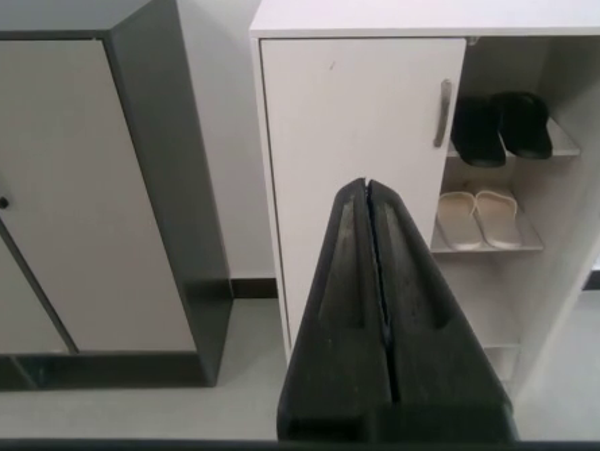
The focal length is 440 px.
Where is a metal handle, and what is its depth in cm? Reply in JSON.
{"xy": [445, 84], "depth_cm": 52.6}
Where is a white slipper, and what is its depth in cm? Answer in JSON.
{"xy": [496, 203], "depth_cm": 84.4}
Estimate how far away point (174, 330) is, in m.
0.81
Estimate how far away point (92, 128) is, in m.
0.57
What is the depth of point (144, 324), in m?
0.80
